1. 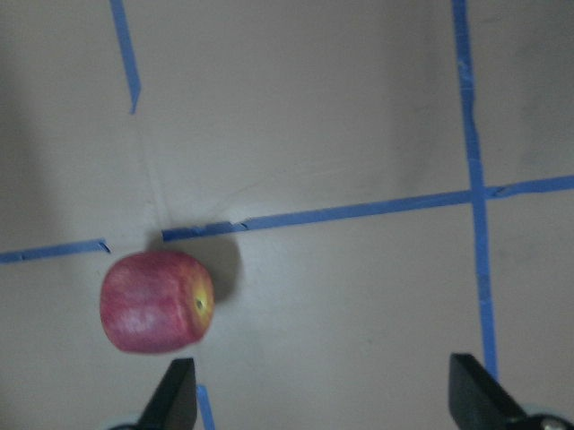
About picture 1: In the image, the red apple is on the left.
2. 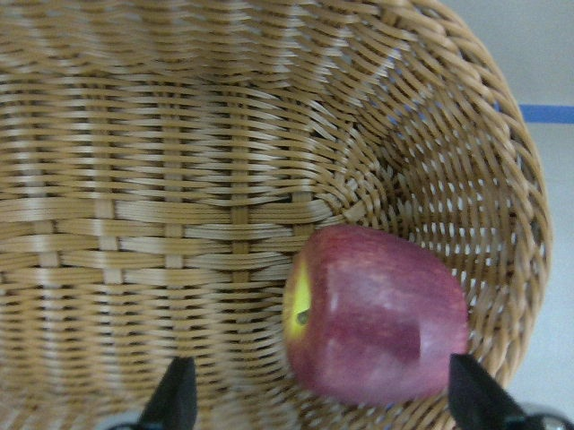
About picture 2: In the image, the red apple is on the right.
